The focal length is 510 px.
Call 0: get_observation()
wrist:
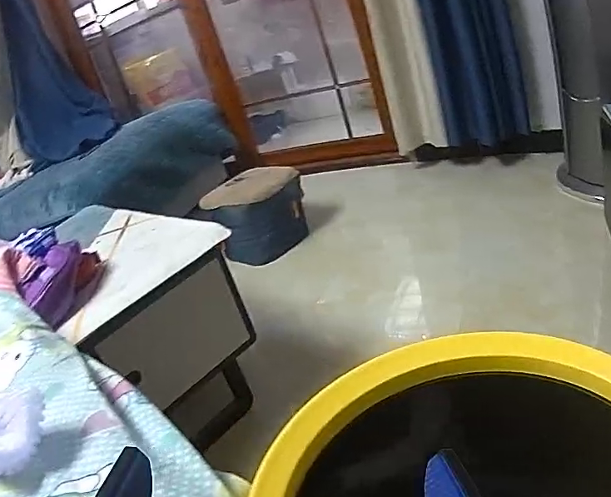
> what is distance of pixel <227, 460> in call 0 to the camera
0.98m
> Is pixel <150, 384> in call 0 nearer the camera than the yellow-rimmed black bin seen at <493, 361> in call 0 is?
no
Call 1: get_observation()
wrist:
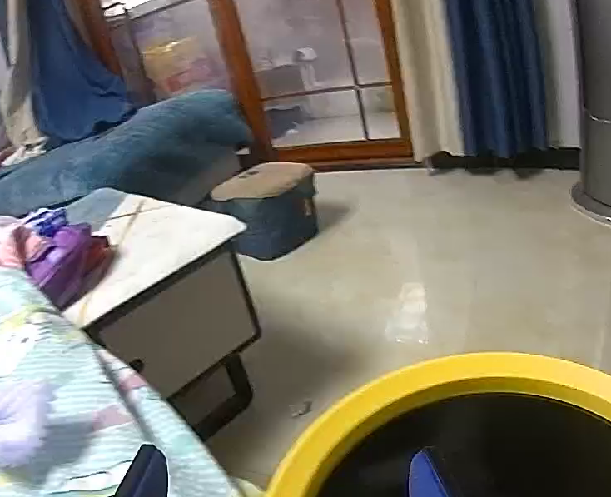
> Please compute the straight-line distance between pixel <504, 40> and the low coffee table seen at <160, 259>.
1.47m
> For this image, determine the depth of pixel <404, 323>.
1.25m
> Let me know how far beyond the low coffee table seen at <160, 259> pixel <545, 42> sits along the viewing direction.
0.81m
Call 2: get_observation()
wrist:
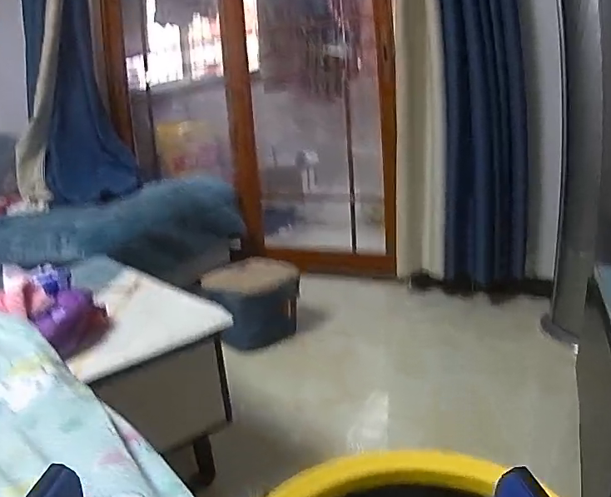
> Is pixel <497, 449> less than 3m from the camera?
yes
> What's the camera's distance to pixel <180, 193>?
2.25m
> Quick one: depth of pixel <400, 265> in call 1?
1.50m
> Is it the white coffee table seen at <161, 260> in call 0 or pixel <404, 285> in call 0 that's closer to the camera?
the white coffee table seen at <161, 260> in call 0
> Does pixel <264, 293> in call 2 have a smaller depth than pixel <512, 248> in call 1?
no
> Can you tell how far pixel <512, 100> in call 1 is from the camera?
1.75m
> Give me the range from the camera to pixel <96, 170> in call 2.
2.56m
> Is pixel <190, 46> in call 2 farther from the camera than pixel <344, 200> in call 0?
yes
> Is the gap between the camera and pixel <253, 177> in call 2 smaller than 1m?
no
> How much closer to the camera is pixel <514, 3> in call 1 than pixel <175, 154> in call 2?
1.25m
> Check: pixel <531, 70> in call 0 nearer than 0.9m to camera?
no
